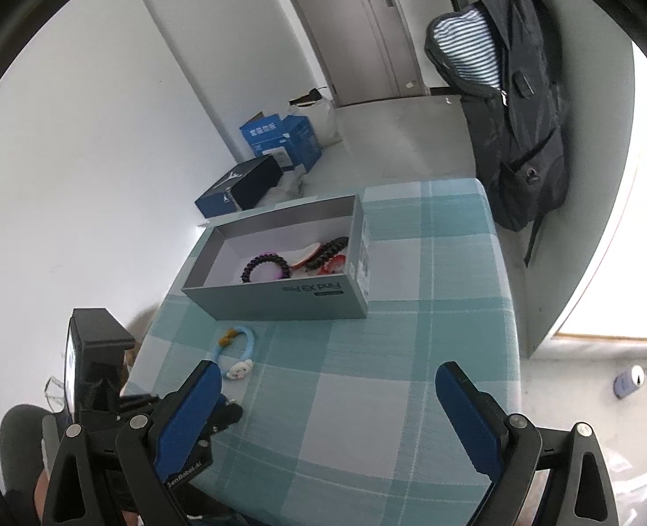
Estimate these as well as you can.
viewer distance to the dark shoebox at 240,188:
102.9 cm.
viewer distance to the spot at pixel 247,87:
135.0 cm.
viewer distance to the table at 432,350:
18.8 cm.
viewer distance to the dark backpack at 515,105:
26.2 cm.
viewer distance to the spot at pixel 200,389:
8.4 cm.
viewer distance to the spot at pixel 267,256:
29.2 cm.
nearer the camera, the spot at pixel 269,222 or the spot at pixel 199,493:
The spot at pixel 199,493.
